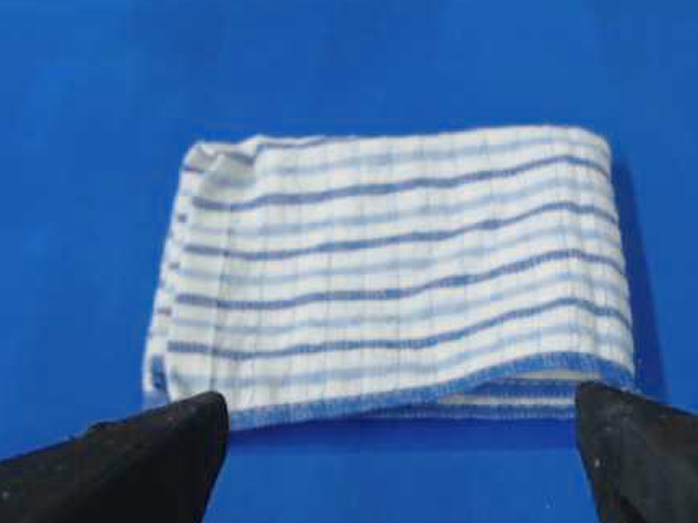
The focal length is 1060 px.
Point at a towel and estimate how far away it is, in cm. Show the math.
Pixel: (435, 275)
Edges: (157, 285), (623, 268)
Span in the image = √((623 − 157)² + (285 − 268)²) = 466 px
True span ≈ 17.5 cm
Distance from the camera = focal length × true span ÷ span in the image = 1060 × 17.5 ÷ 466 = 39.8 cm
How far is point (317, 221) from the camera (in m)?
0.418
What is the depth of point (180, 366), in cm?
36.8
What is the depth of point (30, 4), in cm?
54.9
